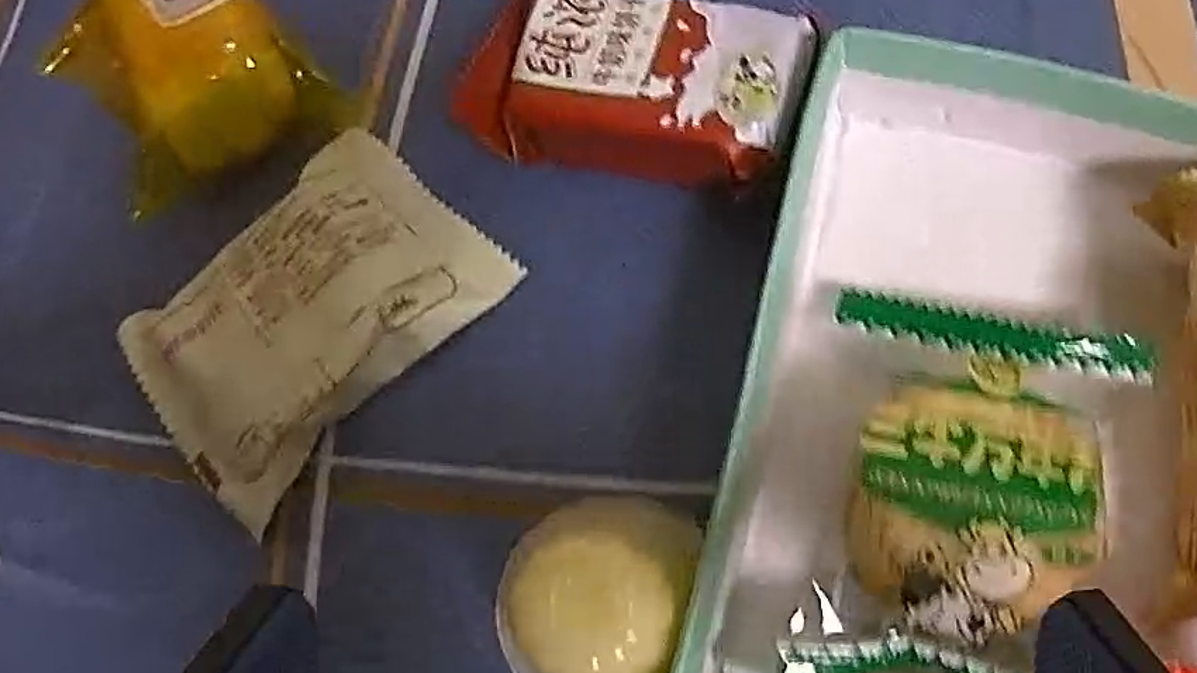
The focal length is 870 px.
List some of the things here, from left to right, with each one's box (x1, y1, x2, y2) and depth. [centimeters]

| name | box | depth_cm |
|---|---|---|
| beige snack packet | [118, 130, 524, 538] | 18.1 |
| yellow round cookie packet | [834, 286, 1155, 650] | 14.3 |

